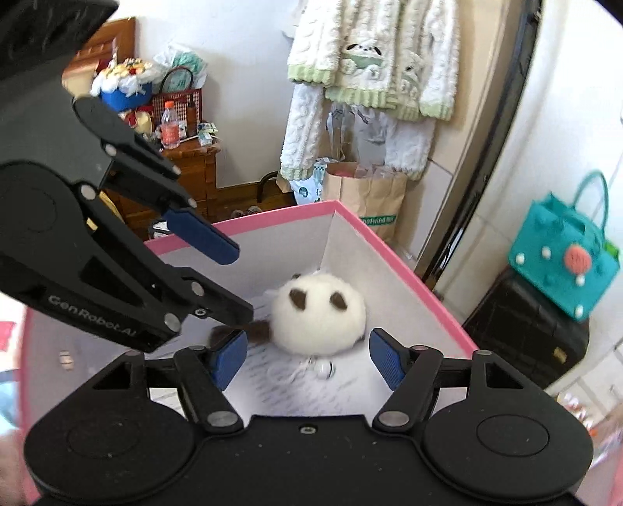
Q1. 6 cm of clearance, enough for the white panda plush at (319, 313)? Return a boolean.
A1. False

